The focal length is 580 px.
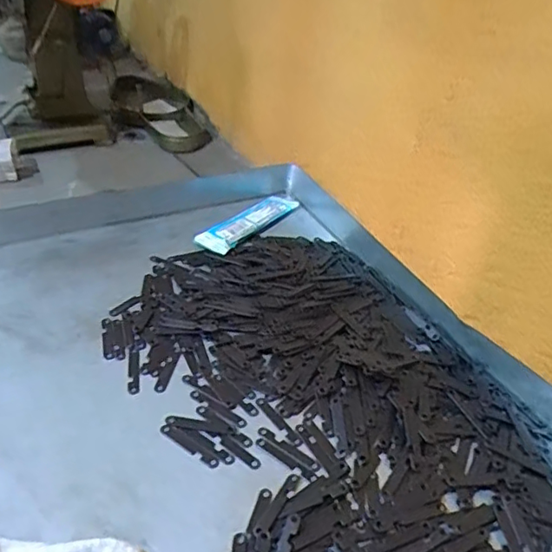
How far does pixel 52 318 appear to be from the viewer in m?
0.517

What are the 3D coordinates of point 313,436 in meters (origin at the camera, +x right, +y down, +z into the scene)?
(0.027, 0.116, 0.423)

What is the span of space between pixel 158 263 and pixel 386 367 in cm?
25.2

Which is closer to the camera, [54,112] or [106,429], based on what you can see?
[106,429]

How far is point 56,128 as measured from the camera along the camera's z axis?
7.881ft

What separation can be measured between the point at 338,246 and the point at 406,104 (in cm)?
119.7

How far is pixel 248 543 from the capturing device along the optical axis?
1.154ft

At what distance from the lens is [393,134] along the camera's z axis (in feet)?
5.760

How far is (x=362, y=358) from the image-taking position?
18.75 inches

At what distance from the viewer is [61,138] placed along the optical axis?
7.773ft

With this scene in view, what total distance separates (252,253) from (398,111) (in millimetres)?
1244

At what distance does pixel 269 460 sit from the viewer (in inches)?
16.01

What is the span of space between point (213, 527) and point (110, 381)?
5.96 inches

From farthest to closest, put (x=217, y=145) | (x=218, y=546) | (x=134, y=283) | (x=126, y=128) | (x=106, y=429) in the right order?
1. (x=217, y=145)
2. (x=126, y=128)
3. (x=134, y=283)
4. (x=106, y=429)
5. (x=218, y=546)

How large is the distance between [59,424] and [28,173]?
2064 mm

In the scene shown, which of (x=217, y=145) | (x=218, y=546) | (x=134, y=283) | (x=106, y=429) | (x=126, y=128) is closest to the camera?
(x=218, y=546)

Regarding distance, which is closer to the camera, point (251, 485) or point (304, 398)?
point (251, 485)

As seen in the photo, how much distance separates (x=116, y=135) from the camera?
7.778ft

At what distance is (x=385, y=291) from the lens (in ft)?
1.857

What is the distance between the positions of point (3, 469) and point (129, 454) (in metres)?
0.085

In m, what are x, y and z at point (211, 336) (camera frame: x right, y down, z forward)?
(-0.056, 0.052, 0.504)

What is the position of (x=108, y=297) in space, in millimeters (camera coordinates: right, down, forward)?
(-155, 20, 539)

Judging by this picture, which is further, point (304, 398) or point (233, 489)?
point (304, 398)
